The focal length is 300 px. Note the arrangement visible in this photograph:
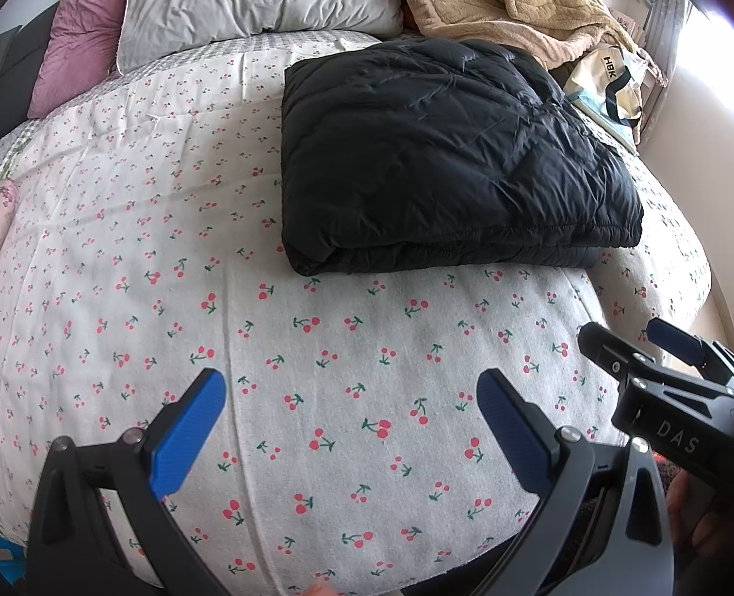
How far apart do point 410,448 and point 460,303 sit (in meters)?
0.11

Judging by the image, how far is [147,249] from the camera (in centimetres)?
20.0

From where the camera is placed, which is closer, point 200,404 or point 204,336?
point 200,404

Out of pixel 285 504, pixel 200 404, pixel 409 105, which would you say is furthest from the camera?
pixel 409 105

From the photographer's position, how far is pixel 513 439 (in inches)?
3.06

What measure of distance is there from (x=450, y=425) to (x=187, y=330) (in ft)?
0.60

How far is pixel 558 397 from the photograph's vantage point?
184mm

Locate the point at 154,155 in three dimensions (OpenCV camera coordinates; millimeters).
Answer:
(-253, -172, 261)

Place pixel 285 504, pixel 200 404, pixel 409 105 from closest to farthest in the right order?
pixel 200 404
pixel 285 504
pixel 409 105

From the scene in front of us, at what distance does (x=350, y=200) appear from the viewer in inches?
7.11

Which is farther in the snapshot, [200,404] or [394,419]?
[394,419]

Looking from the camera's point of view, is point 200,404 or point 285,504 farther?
point 285,504

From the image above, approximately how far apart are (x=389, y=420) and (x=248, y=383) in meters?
0.09

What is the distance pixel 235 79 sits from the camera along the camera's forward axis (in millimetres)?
335

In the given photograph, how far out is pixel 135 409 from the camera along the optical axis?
0.14 m

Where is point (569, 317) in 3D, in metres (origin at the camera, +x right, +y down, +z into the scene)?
(0.183, 0.018, 0.223)

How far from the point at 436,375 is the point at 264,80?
0.45m

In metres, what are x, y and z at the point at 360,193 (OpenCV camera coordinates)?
(-0.004, -0.066, 0.180)

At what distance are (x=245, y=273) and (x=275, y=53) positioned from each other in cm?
43.3

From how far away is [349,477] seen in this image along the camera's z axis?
0.15 metres

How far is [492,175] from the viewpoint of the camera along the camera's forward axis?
18.4 centimetres

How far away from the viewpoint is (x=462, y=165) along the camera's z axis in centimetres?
18.0

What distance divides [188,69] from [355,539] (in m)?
0.61
